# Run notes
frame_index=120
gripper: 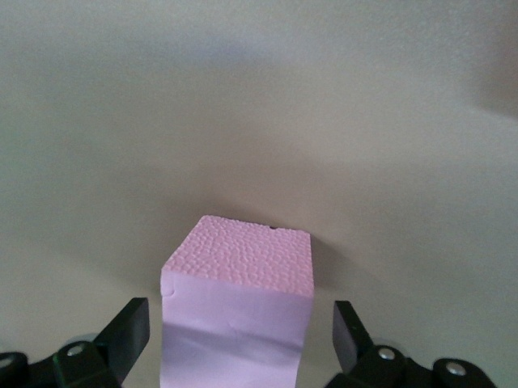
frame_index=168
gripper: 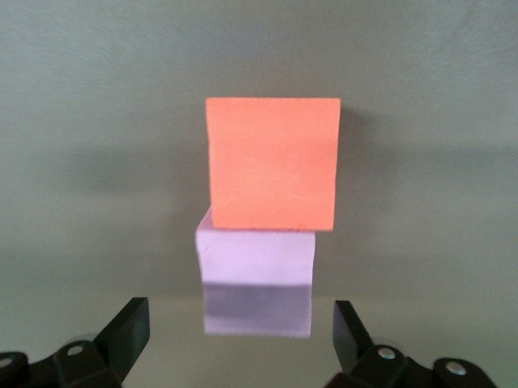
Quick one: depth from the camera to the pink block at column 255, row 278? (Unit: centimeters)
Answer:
It's 15.9 centimetres away.
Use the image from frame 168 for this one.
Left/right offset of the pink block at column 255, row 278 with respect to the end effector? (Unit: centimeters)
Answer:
Just about 0.7 centimetres right.
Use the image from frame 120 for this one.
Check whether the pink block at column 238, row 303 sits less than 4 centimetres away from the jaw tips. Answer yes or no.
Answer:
No
